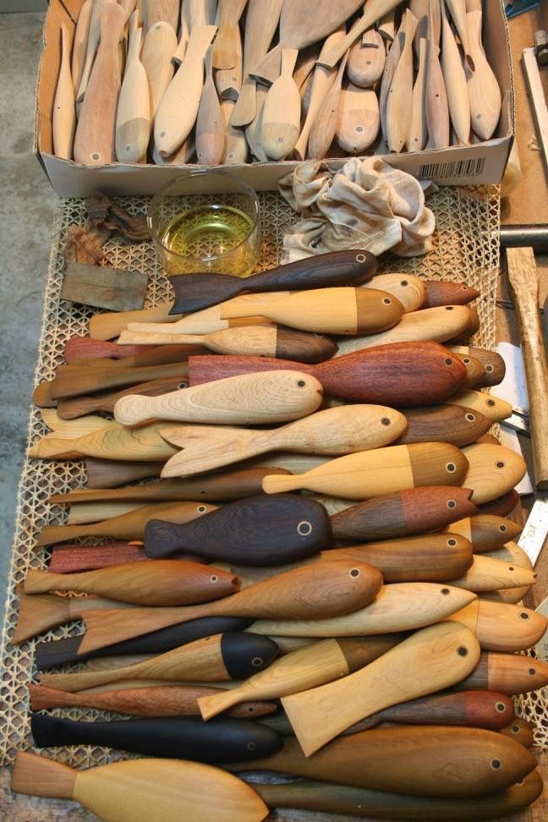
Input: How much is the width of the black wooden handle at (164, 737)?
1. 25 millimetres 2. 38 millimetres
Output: 1
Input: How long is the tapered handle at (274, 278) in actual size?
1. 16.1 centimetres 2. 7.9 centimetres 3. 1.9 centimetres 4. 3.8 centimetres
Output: 1
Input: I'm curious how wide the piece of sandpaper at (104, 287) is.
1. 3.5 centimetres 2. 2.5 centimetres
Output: 1
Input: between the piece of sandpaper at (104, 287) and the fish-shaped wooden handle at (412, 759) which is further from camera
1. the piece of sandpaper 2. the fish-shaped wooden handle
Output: 1
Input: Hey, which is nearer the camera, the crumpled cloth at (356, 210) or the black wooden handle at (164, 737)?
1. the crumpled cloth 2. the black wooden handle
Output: 2
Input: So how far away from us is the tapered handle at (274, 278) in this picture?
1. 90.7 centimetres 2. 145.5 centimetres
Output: 1
